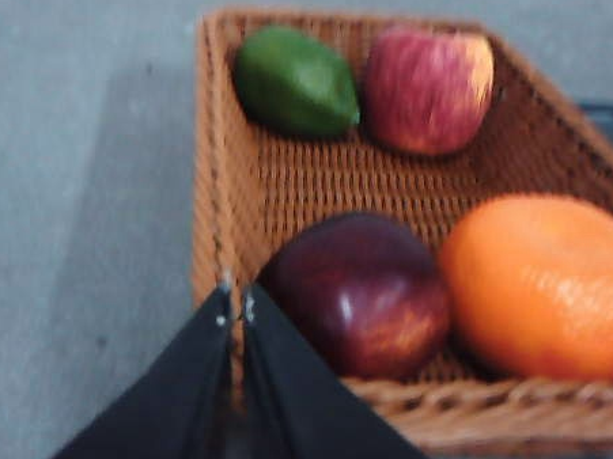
Q: If a sheet were pulled sideways across the picture so it covered the orange fruit near 553,284 before the green fruit near 294,82, which side would it come from, right or left?
A: right
Q: If the picture were reflected across its vertical centre line, is the orange fruit near 553,284 then to the left or right of the green fruit near 294,82?
A: left
